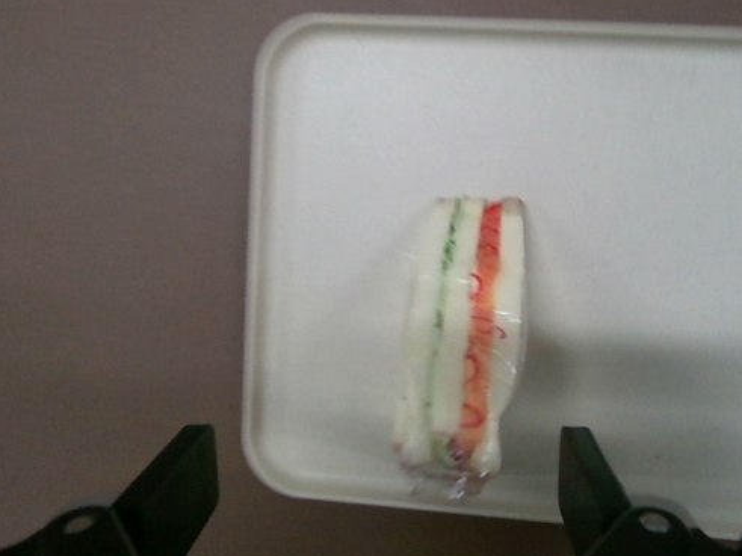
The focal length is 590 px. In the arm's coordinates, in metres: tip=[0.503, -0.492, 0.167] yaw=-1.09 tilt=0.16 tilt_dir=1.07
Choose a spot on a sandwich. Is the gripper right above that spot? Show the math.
Sandwich: at (463, 346)
Spot straight below the gripper: (422, 368)
Gap right in the image ~ 0.016 m
Gap up in the image ~ 0.007 m
Image right, in the arm's axes = (cos(yaw), sin(yaw)) = (cos(-1.09), sin(-1.09)) = (0.462, -0.887)
Image up, in the arm's axes = (-sin(yaw), cos(yaw)) = (0.887, 0.462)
Move = gap right * image right + gap up * image up = 0.016 * (0.462, -0.887) + 0.007 * (0.887, 0.462) = (0.014, -0.011) m
Goal = tip + move = (0.503, -0.492) + (0.014, -0.011) = (0.517, -0.503) m
Length of the move = sqrt(0.014**2 + (-0.011)**2) = 0.018 m
Lined up (within 0.02 m)? 0.018 < 0.02, so yes
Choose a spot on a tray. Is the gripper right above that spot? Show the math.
Tray: at (703, 179)
Spot straight below the gripper: (422, 368)
Gap right in the image ~ 0.140 m
Gap up in the image ~ 0.082 m
Image right, in the arm's axes = (cos(yaw), sin(yaw)) = (cos(-1.09), sin(-1.09)) = (0.462, -0.887)
Image up, in the arm's axes = (-sin(yaw), cos(yaw)) = (0.887, 0.462)
Move = gap right * image right + gap up * image up = 0.140 * (0.462, -0.887) + 0.082 * (0.887, 0.462) = (0.137, -0.086) m
Goal = tip + move = (0.503, -0.492) + (0.137, -0.086) = (0.640, -0.578) m
Length of the move = sqrt(0.137**2 + (-0.086)**2) = 0.162 m
Lined up (within 0.02 m)? 0.162 >= 0.02, so no
